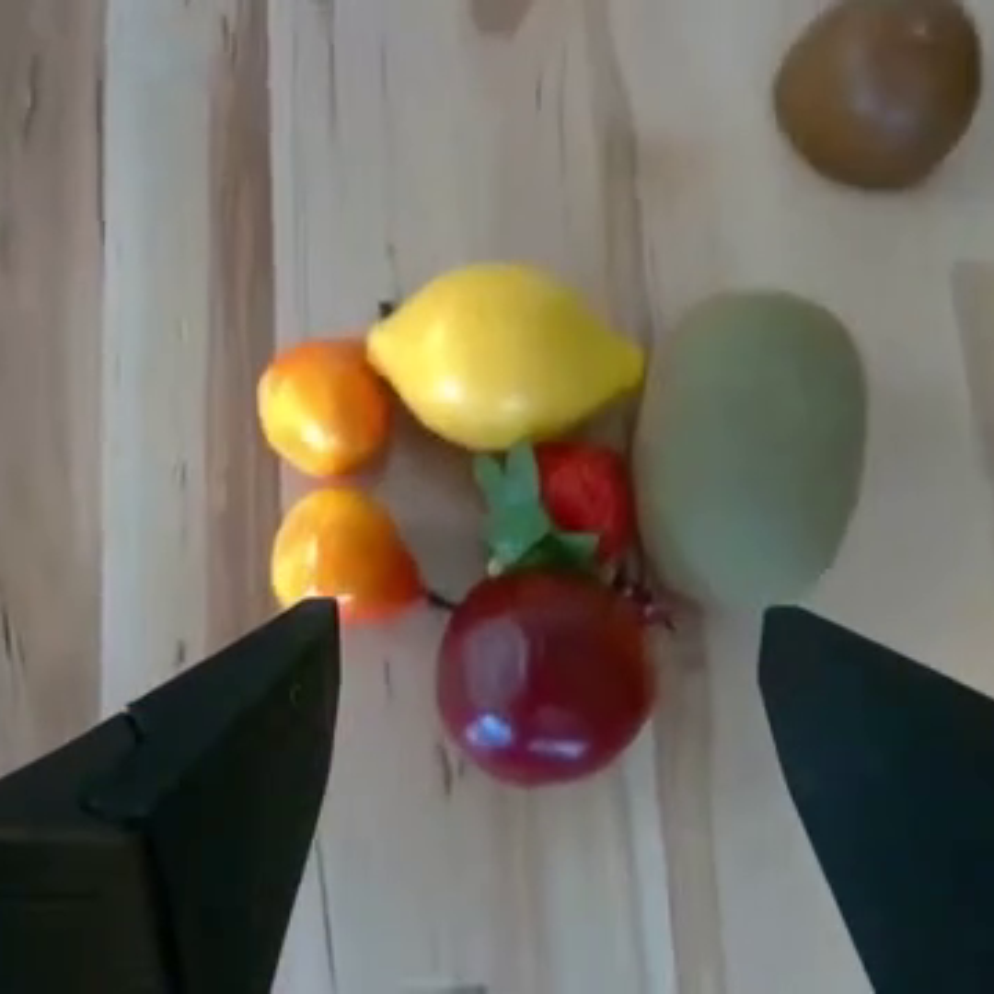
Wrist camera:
If you numbered the green-brown oval fruit at (749, 451) and the red apple from right to left, which would get number 1: the red apple or the green-brown oval fruit at (749, 451)?
the green-brown oval fruit

If the picture were reflected across its vertical centre line, is the lemon then to the left or right of the green-brown oval fruit at (749, 451)?
right

If the image is covered over from the top downward, is the green-brown oval fruit at (749, 451) hidden before the red apple?
yes

